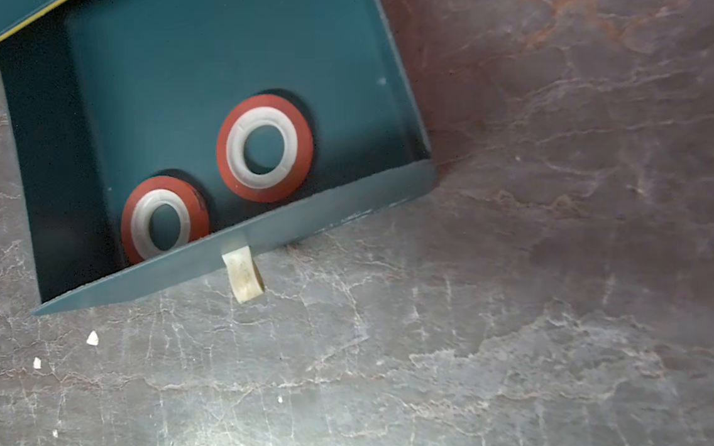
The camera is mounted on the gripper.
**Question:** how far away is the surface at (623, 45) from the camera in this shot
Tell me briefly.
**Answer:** I'd estimate 0.207 m.

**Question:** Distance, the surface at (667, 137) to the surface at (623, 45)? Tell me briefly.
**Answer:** Approximately 0.041 m.

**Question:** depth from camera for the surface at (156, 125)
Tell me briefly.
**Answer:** Looks like 0.239 m.

